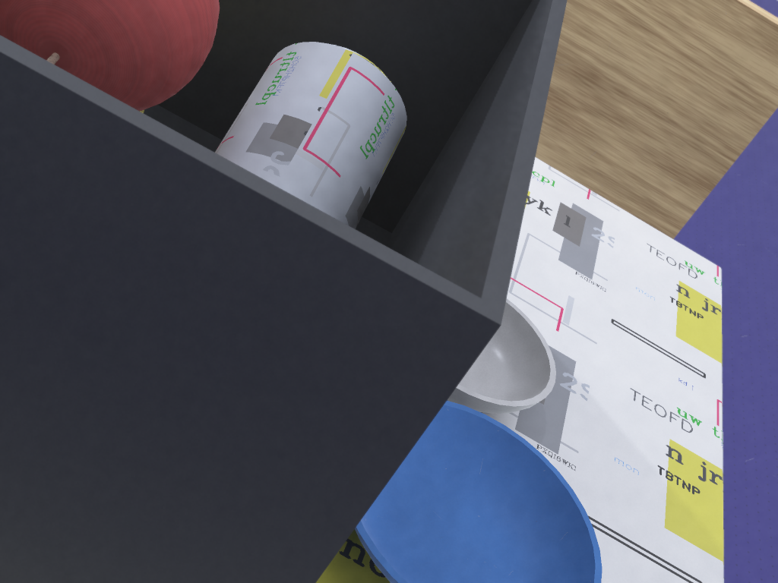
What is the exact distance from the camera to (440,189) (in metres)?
0.44

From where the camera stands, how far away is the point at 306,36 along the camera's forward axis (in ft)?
1.71

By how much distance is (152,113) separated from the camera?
1.794 feet

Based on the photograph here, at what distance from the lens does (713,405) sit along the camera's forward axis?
0.59m

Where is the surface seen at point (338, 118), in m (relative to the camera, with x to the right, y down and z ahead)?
(-0.019, -0.065, 0.417)

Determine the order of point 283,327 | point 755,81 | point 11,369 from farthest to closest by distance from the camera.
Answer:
1. point 755,81
2. point 11,369
3. point 283,327

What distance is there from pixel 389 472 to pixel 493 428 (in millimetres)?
201

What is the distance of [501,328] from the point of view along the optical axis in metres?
0.53

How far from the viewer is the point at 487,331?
9.17 inches

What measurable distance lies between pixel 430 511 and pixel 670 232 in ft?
1.84

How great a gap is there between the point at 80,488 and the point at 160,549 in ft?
0.09

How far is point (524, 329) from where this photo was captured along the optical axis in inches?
20.74

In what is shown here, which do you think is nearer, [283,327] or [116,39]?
[283,327]

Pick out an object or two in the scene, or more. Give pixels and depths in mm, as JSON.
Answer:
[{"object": "bowl", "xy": [479, 511], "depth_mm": 441}]

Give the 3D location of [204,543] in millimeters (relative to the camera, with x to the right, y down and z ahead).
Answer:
(-47, 64, 283)

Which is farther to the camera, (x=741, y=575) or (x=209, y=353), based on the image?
(x=741, y=575)

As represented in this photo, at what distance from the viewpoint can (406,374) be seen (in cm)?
24.3

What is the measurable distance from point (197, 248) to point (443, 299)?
0.174 ft
